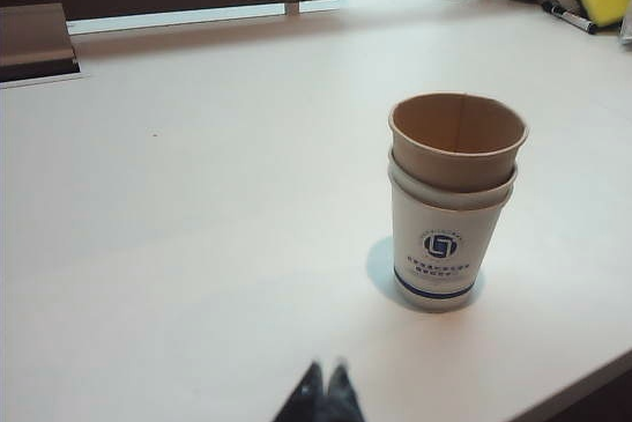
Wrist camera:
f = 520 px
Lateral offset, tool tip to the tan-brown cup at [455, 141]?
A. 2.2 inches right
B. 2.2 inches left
A
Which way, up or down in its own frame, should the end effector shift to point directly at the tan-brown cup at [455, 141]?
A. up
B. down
B
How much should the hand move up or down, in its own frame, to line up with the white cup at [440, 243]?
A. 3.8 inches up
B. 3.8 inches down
B
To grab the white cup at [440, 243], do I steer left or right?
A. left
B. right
B
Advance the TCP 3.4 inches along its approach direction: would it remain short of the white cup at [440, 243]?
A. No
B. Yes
B
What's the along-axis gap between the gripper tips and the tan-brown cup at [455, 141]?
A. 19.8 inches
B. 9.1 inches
B
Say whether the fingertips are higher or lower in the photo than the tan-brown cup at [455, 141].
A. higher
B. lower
B
